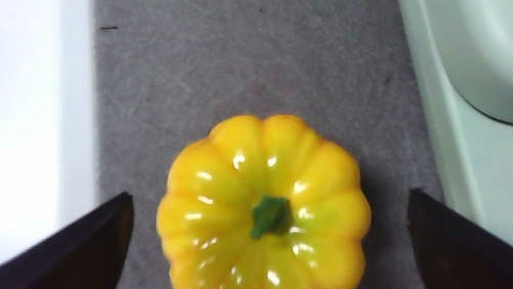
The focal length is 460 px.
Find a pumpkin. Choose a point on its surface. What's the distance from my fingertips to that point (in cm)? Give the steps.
Where the fingertips would meet: at (273, 207), depth: about 12.3 cm
Pumpkin: at (264, 223), depth: about 15.0 cm
Ahead = object depth - fingertip depth = 15.0 - 12.3 = 2.7 cm
Right of the fingertips: about -0.3 cm
Down from the fingertips: about 1.2 cm
Straight-line distance = sqrt(ahead^2 + right^2 + down^2) = sqrt(2.7^2 + (-0.3)^2 + 1.2^2) = 3.0 cm
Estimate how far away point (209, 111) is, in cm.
22.4
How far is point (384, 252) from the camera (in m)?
0.204
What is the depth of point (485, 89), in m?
0.152
